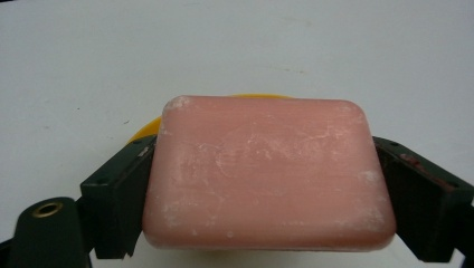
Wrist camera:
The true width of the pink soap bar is 4.8 cm.
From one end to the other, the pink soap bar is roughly 7.2 cm.
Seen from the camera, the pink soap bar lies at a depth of 7.3 cm.
